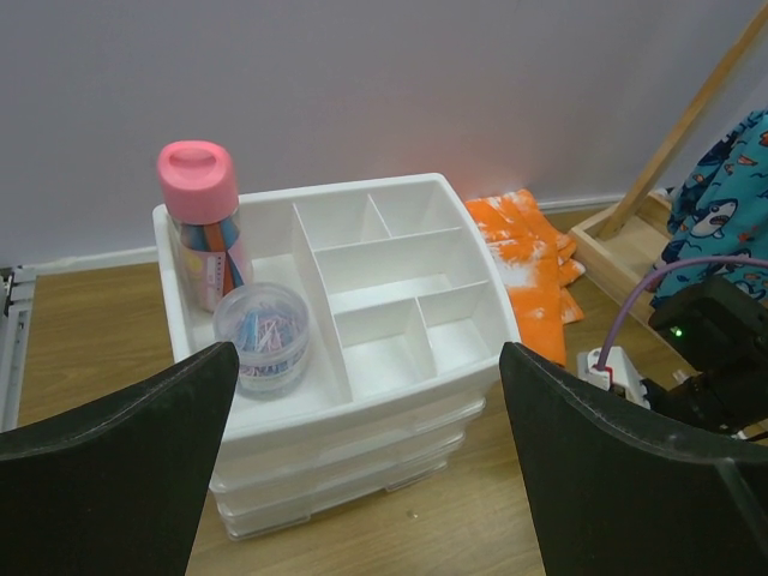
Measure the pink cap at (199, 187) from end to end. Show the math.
Actual size ~ 4.7 cm
Edges: (190, 140), (206, 224)
Apparent size = sqrt((206 - 190)**2 + (224 - 140)**2) = 86 px
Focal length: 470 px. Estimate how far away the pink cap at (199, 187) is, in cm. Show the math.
Distance = focal length * actual size / apparent size = 470 * 4.7 / 86 = 25.7 cm
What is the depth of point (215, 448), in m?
0.13
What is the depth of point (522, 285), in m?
0.67
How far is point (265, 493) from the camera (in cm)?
37.3
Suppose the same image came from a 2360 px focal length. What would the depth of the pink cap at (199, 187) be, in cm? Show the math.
Distance = focal length * actual size / apparent size = 2360 * 4.7 / 86 = 129.0 cm
